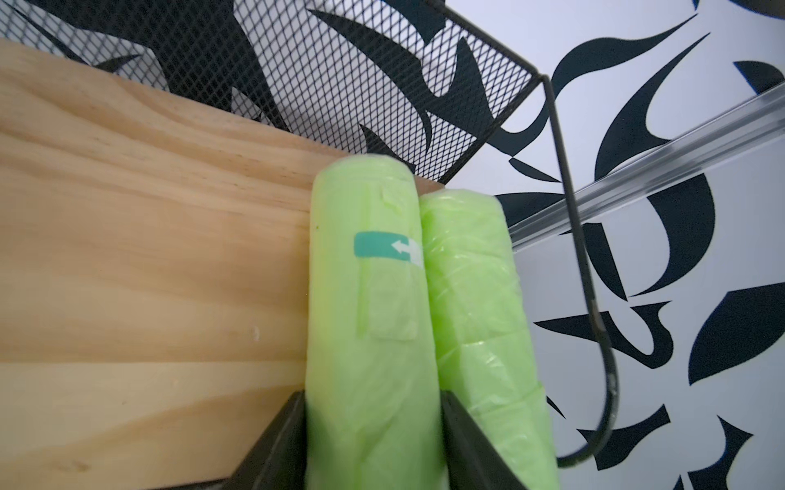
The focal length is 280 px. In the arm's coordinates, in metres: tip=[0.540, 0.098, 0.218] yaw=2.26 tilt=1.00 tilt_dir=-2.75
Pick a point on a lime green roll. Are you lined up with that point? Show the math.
Lime green roll: at (369, 317)
Going straight down, the gripper lands at: (379, 404)
Offset right in the image ~ -0.014 m
Offset up in the image ~ 0.022 m
Image right, in the arm's axes = (cos(yaw), sin(yaw)) = (cos(2.26), sin(2.26)) = (-0.636, 0.772)
Image up, in the arm's axes = (-sin(yaw), cos(yaw)) = (-0.772, -0.636)
Move = offset right * image right + offset up * image up = -0.014 * (-0.636, 0.772) + 0.022 * (-0.772, -0.636) = (-0.008, -0.025) m
Goal = tip + move = (0.540, 0.098) + (-0.008, -0.025) = (0.532, 0.073) m
Distance to move = sqrt((-0.008)**2 + (-0.025)**2) = 0.026 m
Lined up (within 0.02 m)? 0.026 >= 0.02, so no
